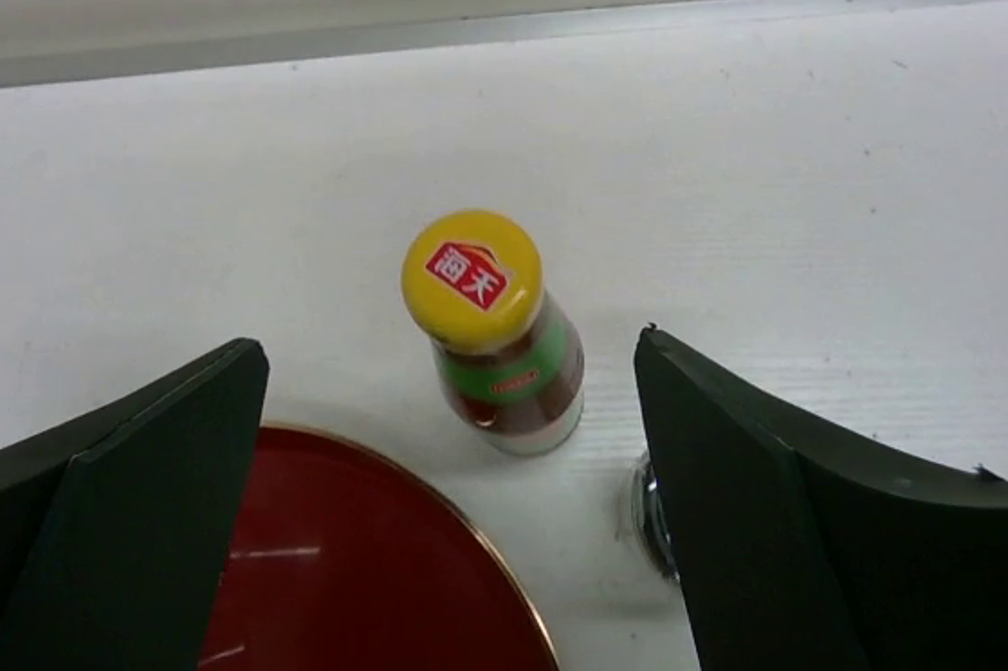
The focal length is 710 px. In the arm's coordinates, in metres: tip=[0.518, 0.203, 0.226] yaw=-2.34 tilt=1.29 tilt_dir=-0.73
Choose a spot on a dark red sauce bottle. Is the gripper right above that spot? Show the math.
Dark red sauce bottle: pixel (505, 367)
Spot straight below the gripper: (504, 436)
Error right in the image ≈ 0.007 m
Error up in the image ≈ 0.007 m
Image right, in the arm's axes = (cos(yaw), sin(yaw)) = (cos(-2.34), sin(-2.34)) = (-0.696, -0.718)
Image up, in the arm's axes = (-sin(yaw), cos(yaw)) = (0.718, -0.696)
Move = error right × image right + error up × image up = 0.007 × (-0.696, -0.718) + 0.007 × (0.718, -0.696) = (0.000, -0.010) m
Target = tip + move = (0.518, 0.203) + (0.000, -0.010) = (0.518, 0.193) m
Distance to move = √(0.000² + (-0.010)²) = 0.010 m
Lined up (within 0.02 m)? 0.010 < 0.02, so yes
